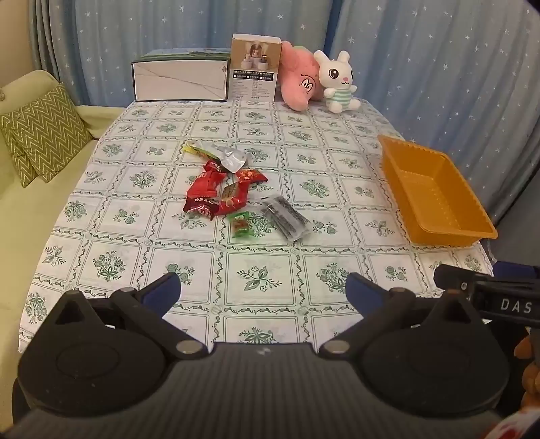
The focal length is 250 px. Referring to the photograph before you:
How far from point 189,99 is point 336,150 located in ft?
1.419

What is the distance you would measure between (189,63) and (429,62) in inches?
35.26

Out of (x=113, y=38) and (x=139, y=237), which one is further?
(x=113, y=38)

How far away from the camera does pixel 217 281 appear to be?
30.6 cm

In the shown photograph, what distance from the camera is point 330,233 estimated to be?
0.378 meters

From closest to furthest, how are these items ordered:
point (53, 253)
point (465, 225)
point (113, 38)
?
point (53, 253) → point (465, 225) → point (113, 38)

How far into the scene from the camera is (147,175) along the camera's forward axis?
1.391 feet

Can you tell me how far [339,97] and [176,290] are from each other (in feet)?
2.324

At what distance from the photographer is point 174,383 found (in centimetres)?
4.5

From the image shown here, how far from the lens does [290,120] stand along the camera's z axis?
61.9 centimetres

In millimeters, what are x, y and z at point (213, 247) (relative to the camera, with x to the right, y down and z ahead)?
(-69, 46, 340)

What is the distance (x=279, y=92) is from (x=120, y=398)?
791mm

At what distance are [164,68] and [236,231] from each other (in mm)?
532

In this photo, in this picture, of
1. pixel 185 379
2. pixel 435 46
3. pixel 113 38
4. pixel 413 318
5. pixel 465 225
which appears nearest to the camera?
pixel 185 379

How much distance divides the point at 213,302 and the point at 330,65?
2.197ft

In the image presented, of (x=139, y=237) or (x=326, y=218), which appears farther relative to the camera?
(x=326, y=218)

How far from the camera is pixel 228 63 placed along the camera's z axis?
1.928 ft

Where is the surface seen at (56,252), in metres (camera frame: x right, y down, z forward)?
(-0.314, 0.058, 0.285)

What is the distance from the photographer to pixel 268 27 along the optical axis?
2.525 feet

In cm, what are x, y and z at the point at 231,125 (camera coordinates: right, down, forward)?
(-7.6, -20.9, 56.8)

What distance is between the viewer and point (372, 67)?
0.785m

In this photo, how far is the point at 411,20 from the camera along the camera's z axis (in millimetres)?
615

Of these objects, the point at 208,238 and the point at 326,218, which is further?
the point at 326,218
